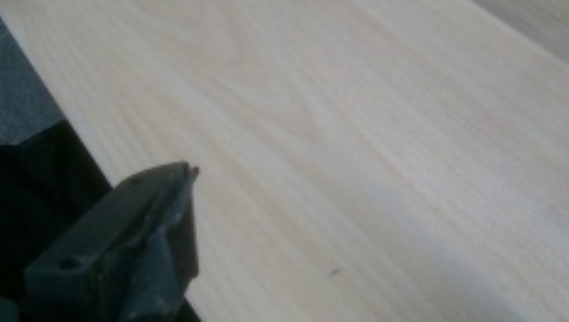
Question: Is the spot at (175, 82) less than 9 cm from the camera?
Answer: No

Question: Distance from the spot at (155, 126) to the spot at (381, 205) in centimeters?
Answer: 8.9

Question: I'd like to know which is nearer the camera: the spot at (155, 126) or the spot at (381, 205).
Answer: spot at (381, 205)

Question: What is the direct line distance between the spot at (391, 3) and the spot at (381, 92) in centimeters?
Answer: 3.9

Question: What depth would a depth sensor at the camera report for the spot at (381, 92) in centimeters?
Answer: 17.8

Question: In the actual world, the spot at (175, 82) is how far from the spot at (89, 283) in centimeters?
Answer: 14.8

